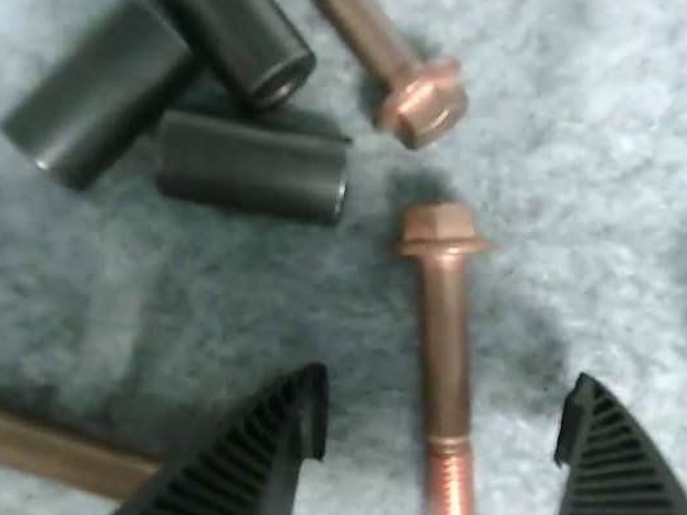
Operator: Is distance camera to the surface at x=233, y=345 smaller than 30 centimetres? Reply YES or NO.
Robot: YES
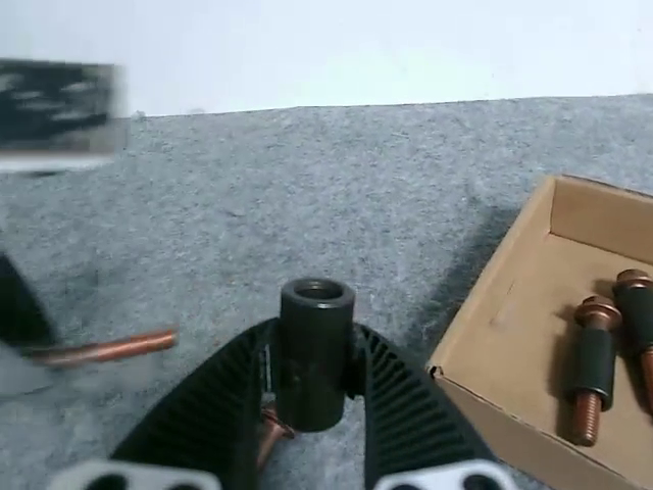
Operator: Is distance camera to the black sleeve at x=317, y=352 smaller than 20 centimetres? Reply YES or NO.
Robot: YES
